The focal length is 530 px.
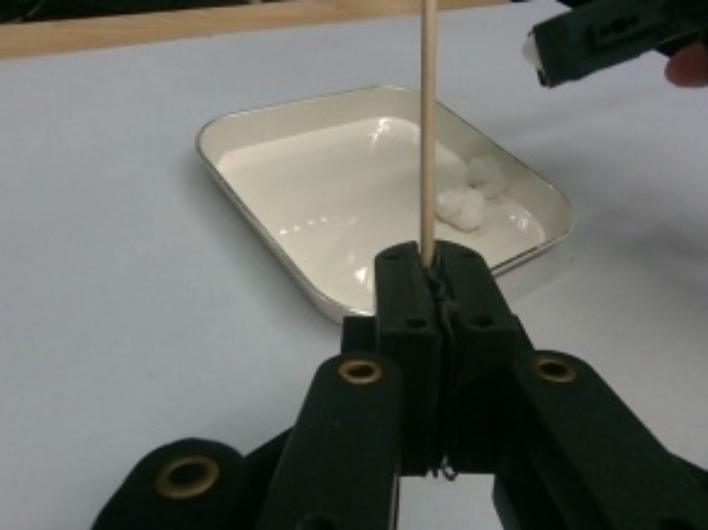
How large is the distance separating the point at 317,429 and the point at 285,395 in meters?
0.129

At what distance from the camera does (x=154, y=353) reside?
0.192 meters

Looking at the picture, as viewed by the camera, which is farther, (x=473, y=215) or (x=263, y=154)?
(x=263, y=154)

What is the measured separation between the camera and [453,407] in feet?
0.259

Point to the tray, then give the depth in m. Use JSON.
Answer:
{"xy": [322, 198], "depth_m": 0.267}

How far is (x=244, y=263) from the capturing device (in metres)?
0.230

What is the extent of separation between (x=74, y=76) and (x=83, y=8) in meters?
1.719

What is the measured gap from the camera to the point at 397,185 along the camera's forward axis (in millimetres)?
283

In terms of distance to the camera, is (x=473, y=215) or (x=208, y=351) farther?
(x=473, y=215)

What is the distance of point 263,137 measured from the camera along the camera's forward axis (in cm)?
29.1

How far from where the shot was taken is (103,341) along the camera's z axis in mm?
193

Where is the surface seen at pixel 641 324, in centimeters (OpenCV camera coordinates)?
(13.2, 2.7, 23.6)

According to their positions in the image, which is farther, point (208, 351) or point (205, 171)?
point (205, 171)

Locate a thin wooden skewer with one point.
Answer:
(426, 113)

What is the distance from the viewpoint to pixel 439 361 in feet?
0.257

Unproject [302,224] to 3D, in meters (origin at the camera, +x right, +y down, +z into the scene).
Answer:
(-0.024, -0.019, 0.251)

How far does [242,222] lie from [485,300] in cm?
18.2

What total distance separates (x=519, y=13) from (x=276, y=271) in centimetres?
43.1

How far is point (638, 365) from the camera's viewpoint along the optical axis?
21.9 centimetres
